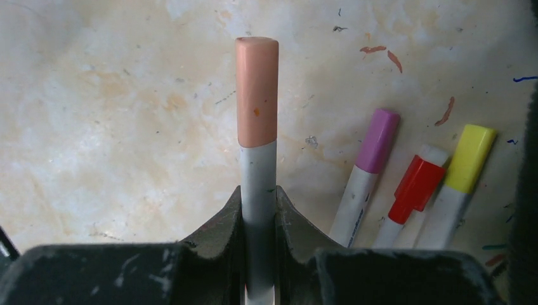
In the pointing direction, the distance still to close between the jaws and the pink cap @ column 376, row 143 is 0.8 centimetres.
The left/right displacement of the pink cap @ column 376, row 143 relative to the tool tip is 5.5 centimetres right.
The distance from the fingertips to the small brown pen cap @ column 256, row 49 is 8.9 centimetres.
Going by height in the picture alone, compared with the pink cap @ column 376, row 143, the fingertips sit lower.
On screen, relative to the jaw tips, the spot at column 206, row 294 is lower.
